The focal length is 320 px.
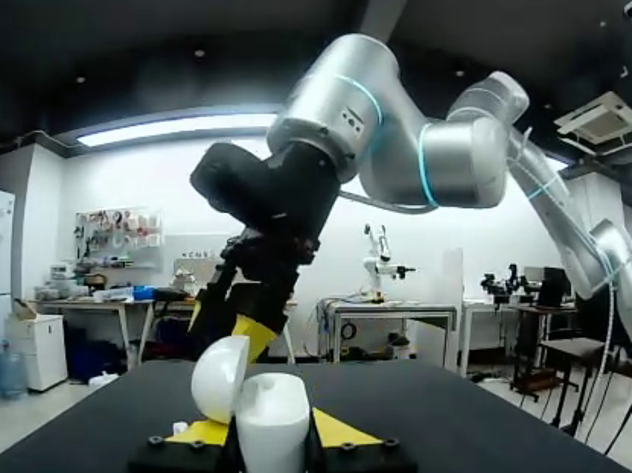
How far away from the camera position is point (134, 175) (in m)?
3.150

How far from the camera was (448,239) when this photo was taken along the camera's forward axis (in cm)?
336.7

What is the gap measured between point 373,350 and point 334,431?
3.259 meters

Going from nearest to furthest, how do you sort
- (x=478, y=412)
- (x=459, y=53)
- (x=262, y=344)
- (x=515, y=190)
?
(x=262, y=344) → (x=478, y=412) → (x=459, y=53) → (x=515, y=190)

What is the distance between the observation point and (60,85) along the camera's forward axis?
2.526m

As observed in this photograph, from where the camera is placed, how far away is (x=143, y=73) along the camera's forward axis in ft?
9.167

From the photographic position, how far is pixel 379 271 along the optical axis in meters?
2.724

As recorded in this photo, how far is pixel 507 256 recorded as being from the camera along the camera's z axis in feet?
11.215

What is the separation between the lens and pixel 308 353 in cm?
300.8

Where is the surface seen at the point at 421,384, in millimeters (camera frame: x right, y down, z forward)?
(208, 271, 543)

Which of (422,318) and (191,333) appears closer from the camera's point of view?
(191,333)

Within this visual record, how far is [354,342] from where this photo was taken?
10.032 ft

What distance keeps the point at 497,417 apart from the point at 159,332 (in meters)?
2.681

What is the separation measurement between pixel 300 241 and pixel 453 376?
1.718 feet

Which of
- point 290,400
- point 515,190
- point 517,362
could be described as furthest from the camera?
point 515,190

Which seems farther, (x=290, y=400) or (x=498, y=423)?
(x=498, y=423)

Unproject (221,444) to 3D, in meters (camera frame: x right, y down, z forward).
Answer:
(-0.026, 0.059, 0.075)

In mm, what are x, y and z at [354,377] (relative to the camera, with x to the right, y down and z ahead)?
(81, 276, 590)

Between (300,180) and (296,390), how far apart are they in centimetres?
18.4

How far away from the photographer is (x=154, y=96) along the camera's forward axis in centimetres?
288.4

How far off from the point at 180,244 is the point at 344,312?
1.828 meters

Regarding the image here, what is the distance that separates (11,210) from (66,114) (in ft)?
4.149

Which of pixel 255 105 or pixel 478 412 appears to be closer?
pixel 478 412
